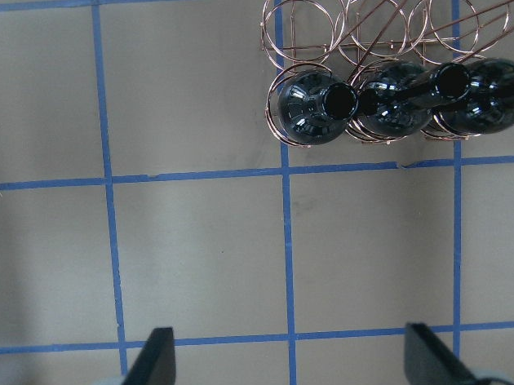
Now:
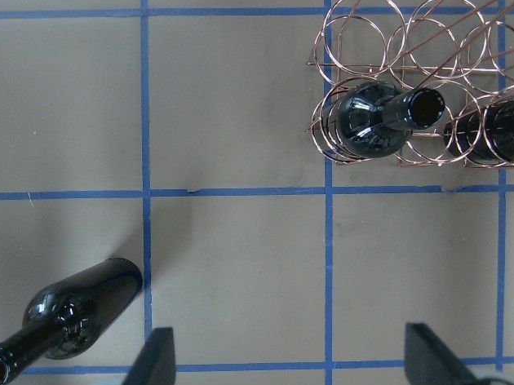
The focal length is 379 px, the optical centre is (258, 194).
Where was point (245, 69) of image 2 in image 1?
[197, 54]
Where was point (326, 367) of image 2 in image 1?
[289, 338]
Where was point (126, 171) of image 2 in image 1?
[88, 160]
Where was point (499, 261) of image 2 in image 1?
[455, 233]
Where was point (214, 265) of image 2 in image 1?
[177, 247]
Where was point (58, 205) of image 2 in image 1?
[25, 195]
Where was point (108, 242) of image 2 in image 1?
[75, 228]
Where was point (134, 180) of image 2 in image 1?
[95, 168]
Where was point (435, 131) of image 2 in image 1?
hidden
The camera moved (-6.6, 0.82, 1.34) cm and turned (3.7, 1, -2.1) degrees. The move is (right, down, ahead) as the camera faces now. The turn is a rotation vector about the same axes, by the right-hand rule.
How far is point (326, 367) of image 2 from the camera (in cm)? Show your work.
Same point in image 1: (289, 338)
Lens distortion: small
With the camera's turn undone = (289, 338) rotated by (-3.7, -1, 2.1) degrees = (277, 368)
Parallax in x = 277 - 326 = -49 px
Pixels from centre = 277 - 258 = 19 px
Depth = (focal length * move right - pixels from centre * move ahead) / parallax = (379 * (-6.6) - 19 * 1.34) / (-49) = (-2501.4 - 25.46) / (-49) = -2526.86 / (-49) = 51.6 cm
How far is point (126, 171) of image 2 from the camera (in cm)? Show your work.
Same point in image 1: (88, 160)
Lens distortion: small
With the camera's turn undone = (88, 160) rotated by (-3.7, -1, 2.1) degrees = (82, 178)
Parallax in x = 82 - 126 = -44 px
Pixels from centre = 82 - 258 = -176 px
Depth = (focal length * move right - pixels from centre * move ahead) / parallax = (379 * (-6.6) - (-176) * 1.34) / (-44) = (-2501.4 - (-235.84)) / (-44) = -2265.56 / (-44) = 51.5 cm
